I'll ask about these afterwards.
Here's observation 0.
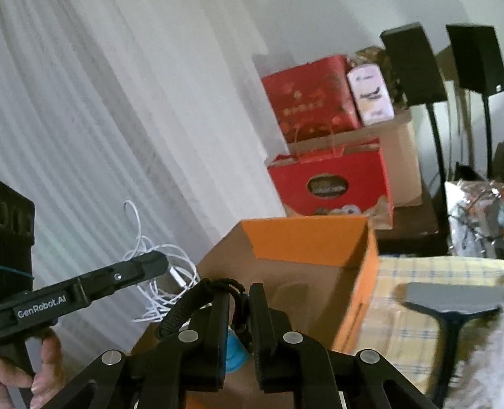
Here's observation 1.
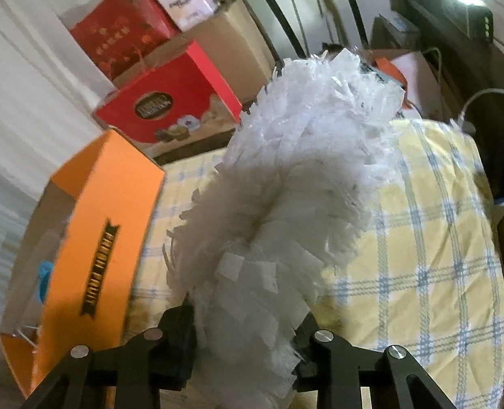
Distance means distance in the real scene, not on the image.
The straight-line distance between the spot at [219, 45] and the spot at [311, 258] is fifty-eight centimetres.
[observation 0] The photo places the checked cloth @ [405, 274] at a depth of thirty centimetres.
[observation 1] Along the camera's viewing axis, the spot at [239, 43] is fifty centimetres out.
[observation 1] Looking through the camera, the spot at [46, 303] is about fourteen centimetres away.
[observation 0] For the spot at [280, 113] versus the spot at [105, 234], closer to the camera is the spot at [105, 234].
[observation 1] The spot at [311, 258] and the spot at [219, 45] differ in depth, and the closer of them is the spot at [311, 258].
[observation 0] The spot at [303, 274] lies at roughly thirty-nine centimetres from the camera.
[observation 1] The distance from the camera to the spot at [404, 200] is seventeen centimetres.
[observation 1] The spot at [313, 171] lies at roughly eight centimetres from the camera.
